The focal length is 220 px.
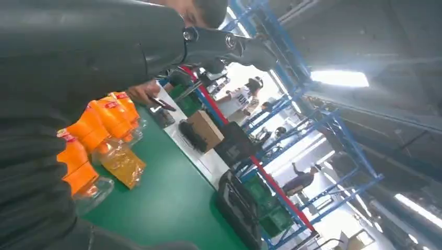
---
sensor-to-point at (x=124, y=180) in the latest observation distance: 46.6 cm
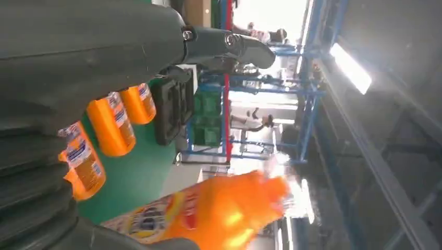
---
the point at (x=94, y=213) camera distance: 49.1 cm
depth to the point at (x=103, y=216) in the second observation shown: 52.5 cm
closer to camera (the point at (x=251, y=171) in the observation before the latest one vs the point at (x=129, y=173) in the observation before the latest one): The point at (x=129, y=173) in the observation before the latest one
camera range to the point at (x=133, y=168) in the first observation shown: 52.1 cm
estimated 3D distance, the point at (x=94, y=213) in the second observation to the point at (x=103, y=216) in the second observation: 4.0 cm
